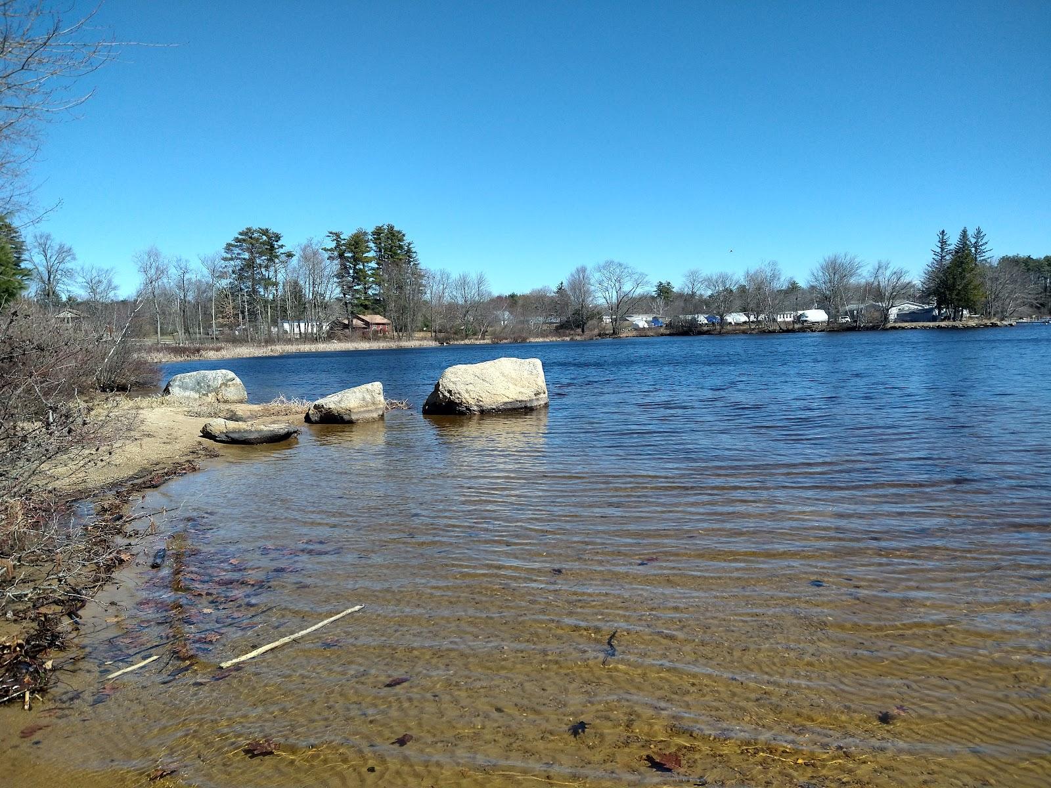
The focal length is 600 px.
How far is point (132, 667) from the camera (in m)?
4.121
